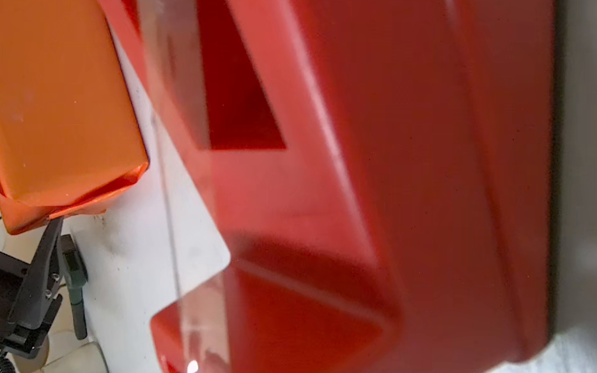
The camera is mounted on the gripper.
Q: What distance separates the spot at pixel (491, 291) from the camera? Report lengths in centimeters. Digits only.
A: 7.8
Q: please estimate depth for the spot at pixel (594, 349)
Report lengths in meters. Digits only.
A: 0.085
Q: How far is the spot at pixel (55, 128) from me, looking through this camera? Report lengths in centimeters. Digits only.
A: 22.4
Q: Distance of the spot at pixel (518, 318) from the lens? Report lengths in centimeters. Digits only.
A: 8.2
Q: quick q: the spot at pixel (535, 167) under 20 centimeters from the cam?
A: yes
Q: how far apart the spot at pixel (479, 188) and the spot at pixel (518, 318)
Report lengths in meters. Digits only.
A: 0.028
